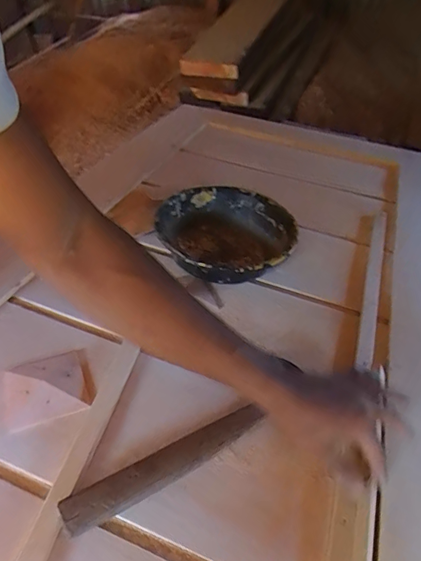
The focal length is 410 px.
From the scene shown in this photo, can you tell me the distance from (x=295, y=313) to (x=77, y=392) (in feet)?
1.170

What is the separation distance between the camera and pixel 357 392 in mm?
425

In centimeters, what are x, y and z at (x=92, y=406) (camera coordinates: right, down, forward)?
(-14.3, 15.2, 49.4)

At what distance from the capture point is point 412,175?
104.4 centimetres

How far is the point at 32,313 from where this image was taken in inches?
23.57

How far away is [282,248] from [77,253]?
44.0 centimetres

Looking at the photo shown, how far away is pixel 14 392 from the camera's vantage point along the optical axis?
0.496 meters

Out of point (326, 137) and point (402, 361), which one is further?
point (326, 137)

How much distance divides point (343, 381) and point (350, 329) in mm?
221

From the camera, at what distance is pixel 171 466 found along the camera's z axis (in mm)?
427

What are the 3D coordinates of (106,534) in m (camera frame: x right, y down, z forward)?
(-0.101, 0.246, 0.396)

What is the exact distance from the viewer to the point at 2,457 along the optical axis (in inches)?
17.54

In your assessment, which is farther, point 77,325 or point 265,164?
point 265,164

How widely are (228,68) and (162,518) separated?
1.725 metres

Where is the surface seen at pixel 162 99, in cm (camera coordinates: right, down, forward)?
(-25.6, -96.8, 218.6)

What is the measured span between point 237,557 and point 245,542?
1.5cm

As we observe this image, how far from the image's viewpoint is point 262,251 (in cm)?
73.7

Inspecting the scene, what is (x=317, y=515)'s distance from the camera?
42.0cm

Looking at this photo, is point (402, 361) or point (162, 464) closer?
point (162, 464)

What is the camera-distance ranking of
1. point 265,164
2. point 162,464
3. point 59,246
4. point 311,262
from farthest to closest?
point 265,164 → point 311,262 → point 162,464 → point 59,246

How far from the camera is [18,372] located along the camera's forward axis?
0.513 metres

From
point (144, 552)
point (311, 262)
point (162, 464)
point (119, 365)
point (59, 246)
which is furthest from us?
point (311, 262)

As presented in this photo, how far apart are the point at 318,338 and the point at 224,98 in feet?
4.705
